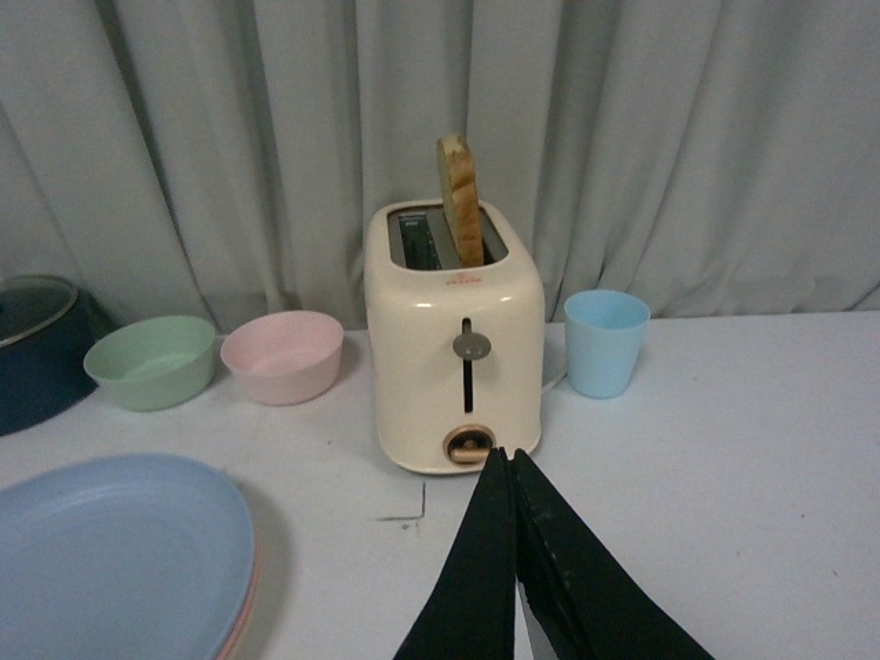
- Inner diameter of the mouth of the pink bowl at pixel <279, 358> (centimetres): 10.9
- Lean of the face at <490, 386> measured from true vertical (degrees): 2
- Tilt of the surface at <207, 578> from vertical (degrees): 68
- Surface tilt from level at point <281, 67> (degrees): 85
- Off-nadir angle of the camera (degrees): 60
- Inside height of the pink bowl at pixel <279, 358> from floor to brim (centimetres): 4.1
